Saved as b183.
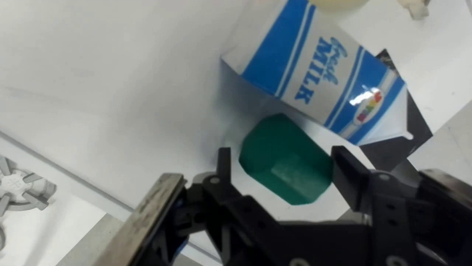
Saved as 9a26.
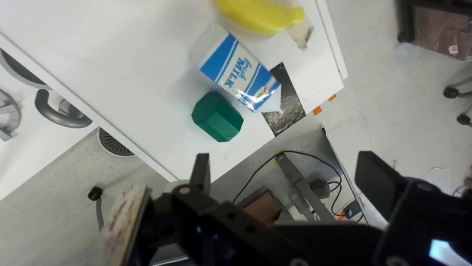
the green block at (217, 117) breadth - 0.04 m.
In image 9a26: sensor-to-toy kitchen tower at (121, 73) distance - 0.25 m.
